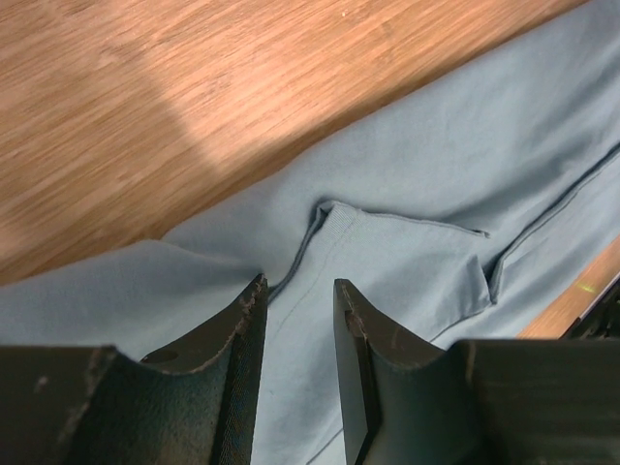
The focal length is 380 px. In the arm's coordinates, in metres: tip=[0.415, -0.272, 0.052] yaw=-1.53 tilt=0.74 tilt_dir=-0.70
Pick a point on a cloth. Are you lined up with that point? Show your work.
Cloth: pixel (461, 203)
Going straight down, the gripper lands at: (281, 265)
Gap right in the picture ≈ 0.127 m
Gap up in the picture ≈ 0.007 m
Picture right, in the arm's axes = (cos(yaw), sin(yaw)) = (cos(-1.53), sin(-1.53)) = (0.041, -0.999)
Picture up, in the arm's axes = (-sin(yaw), cos(yaw)) = (0.999, 0.041)
Move = gap right * picture right + gap up * picture up = 0.127 * (0.041, -0.999) + 0.007 * (0.999, 0.041) = (0.012, -0.127) m
Goal = tip + move = (0.415, -0.272) + (0.012, -0.127) = (0.427, -0.399) m
Length of the move = sqrt(0.012^2 + (-0.127)^2) = 0.128 m
Lined up (within 0.02 m)? 0.128 >= 0.02, so no
